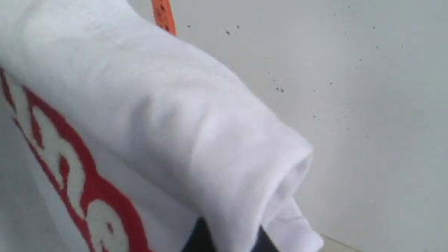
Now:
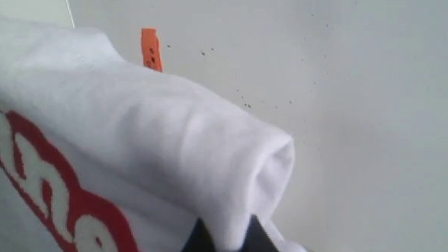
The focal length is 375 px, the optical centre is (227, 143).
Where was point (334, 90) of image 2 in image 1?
[390, 68]
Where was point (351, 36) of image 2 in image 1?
[412, 2]
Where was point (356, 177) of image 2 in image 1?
[416, 169]
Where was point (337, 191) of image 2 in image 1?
[391, 184]
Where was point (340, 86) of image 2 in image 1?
[396, 63]
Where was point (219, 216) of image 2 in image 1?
moved
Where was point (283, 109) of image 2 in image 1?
[326, 92]
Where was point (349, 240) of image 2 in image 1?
[404, 239]
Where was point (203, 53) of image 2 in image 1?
[232, 33]
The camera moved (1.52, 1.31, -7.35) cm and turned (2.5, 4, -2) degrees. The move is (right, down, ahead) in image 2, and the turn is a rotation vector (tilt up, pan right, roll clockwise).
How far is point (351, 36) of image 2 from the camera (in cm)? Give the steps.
Match in image 1: (412, 2)
Lens distortion: small
Corrected for the turn = (412, 2) rotated by (-2.5, -4, 2) degrees = (382, 30)
Shift in x = 382 - 351 = 31 px
Pixels from centre = 382 - 227 = 155 px
Depth = (focal length * move right - pixels from centre * move ahead) / shift = (375 * 1.52 - 155 * (-7.35)) / 31 = (570 - (-1139.25)) / 31 = 1709.25 / 31 = 55.1 cm
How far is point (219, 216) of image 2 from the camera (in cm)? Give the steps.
Match in image 1: it moved, so can't triangulate
Depth by eye ≈ 10.5 cm
